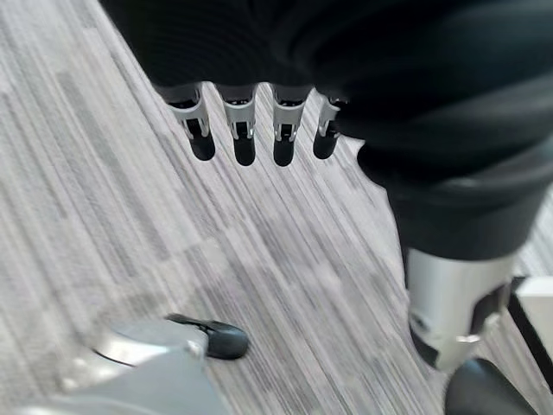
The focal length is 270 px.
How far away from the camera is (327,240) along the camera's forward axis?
2.246ft

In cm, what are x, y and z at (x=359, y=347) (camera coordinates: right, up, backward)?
(18.8, -30.0, -64.9)

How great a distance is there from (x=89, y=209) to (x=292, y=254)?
1.436ft

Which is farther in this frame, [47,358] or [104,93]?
[104,93]

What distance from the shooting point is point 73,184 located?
54.7 cm

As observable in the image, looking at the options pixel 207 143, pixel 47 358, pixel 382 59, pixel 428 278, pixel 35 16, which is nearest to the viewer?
pixel 382 59

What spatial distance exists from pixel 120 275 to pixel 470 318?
597 millimetres

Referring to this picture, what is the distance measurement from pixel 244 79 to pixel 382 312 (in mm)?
715

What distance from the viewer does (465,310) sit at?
7.0 centimetres

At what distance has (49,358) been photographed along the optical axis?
0.477 meters

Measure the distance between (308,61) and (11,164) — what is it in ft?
2.329

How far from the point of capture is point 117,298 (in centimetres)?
52.6

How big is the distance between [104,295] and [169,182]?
259mm

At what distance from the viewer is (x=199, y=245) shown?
1.939 ft

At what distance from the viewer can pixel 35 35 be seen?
1.930ft

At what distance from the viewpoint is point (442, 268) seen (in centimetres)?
6.5

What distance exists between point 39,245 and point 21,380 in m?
0.235

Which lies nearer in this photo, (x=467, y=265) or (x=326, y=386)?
(x=467, y=265)

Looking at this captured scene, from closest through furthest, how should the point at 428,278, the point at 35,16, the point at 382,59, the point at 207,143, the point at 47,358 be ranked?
the point at 382,59 < the point at 428,278 < the point at 207,143 < the point at 47,358 < the point at 35,16

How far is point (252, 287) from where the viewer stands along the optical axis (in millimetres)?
605

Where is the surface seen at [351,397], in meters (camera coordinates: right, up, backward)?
(0.159, -0.398, -0.618)

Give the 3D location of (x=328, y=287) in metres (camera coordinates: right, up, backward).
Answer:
(0.116, -0.157, -0.659)
